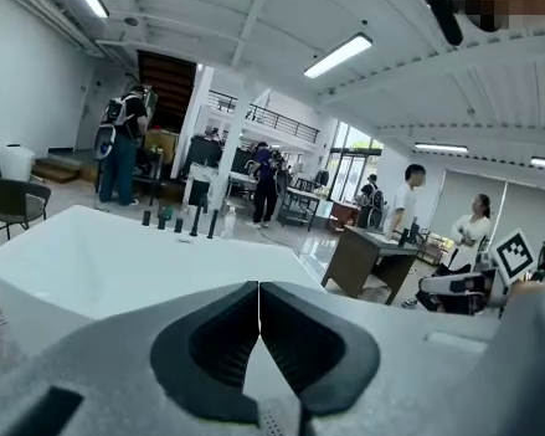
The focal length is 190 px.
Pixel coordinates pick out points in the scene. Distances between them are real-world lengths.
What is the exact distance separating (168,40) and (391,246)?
433.4 cm

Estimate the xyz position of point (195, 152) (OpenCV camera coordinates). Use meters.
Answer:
(-1.463, -1.233, 3.225)

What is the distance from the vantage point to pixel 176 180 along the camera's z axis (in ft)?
10.713

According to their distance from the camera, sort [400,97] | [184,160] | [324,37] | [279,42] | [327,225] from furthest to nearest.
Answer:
[327,225]
[184,160]
[400,97]
[279,42]
[324,37]

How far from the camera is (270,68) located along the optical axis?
276.8 cm

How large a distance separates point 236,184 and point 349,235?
8.412ft

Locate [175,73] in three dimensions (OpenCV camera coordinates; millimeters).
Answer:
(-2011, -2974, 2907)

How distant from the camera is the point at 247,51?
7.638ft

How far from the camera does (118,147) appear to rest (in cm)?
187.0

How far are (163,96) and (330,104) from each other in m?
3.774

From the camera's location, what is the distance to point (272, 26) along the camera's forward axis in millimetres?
1647

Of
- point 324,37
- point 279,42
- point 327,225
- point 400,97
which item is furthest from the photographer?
point 327,225

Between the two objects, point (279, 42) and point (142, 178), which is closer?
point (279, 42)

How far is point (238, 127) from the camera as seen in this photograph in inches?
120.51

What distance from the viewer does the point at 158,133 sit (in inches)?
103.82

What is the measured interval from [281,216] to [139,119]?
3.111 meters

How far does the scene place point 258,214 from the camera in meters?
3.292

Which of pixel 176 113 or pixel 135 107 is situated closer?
pixel 135 107

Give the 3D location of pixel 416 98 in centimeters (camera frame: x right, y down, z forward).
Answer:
(234.6, -179.3, 222.5)

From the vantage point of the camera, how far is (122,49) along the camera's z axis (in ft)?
6.728

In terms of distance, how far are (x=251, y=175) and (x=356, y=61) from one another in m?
2.529

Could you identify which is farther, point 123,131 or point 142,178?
point 142,178

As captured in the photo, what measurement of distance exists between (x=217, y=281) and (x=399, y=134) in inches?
182.64
